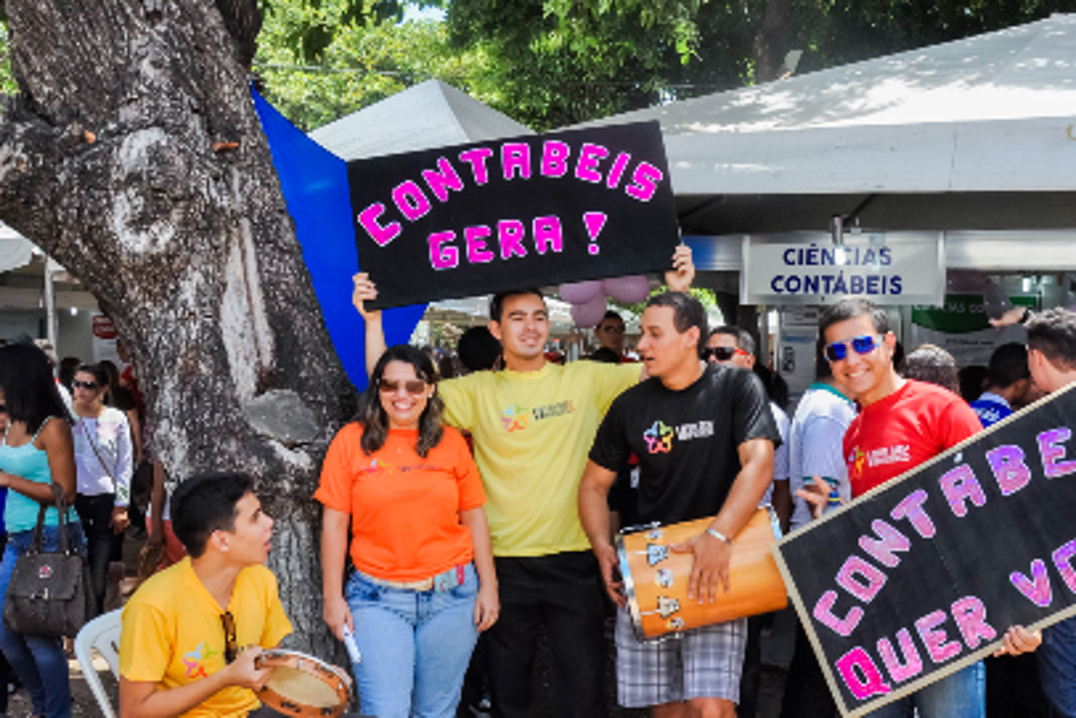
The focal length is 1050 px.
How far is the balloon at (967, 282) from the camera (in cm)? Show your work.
Edges: (946, 280), (989, 280)
Physical size ≈ 27.0 cm
Apparent size = 989 − 946 = 43 px
Depth = focal length × physical size / apparent size = 1050 × 27.0 / 43 = 659.3 cm
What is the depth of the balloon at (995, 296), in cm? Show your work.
Edges: (985, 278), (1001, 316)
Physical size ≈ 25.8 cm
Apparent size = √((1001 − 985)² + (316 − 278)²) = 41 px
Depth = focal length × physical size / apparent size = 1050 × 25.8 / 41 = 660.7 cm
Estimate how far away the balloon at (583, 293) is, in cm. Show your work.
Edges: (559, 294), (602, 289)
Physical size ≈ 25.9 cm
Apparent size = √((602 − 559)² + (294 − 289)²) = 43 px
Depth = focal length × physical size / apparent size = 1050 × 25.9 / 43 = 632.4 cm
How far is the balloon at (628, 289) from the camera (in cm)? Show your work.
Edges: (604, 292), (649, 286)
Physical size ≈ 27.0 cm
Apparent size = √((649 − 604)² + (292 − 286)²) = 45 px
Depth = focal length × physical size / apparent size = 1050 × 27.0 / 45 = 630.0 cm
